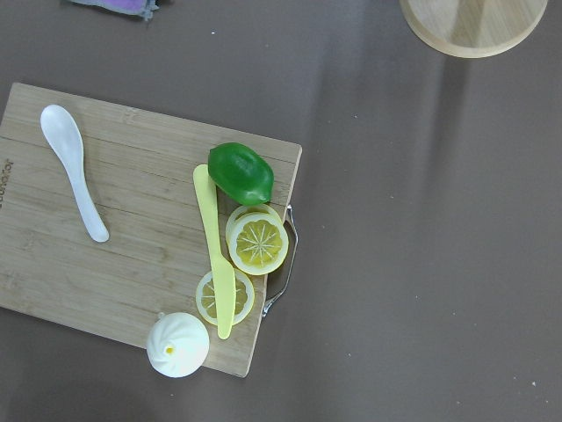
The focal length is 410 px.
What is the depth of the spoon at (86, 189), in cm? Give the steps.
True size: about 14.8 cm
Opposite edges: (49, 105), (108, 237)
Size in pixels = sqrt((108 - 49)^2 + (237 - 105)^2) = 145 px
Distance from the camera = focal length * true size / size in pixels = 410 * 14.8 / 145 = 41.8 cm
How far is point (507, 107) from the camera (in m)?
0.410
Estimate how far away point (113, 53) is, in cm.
45.4
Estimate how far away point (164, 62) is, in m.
0.447
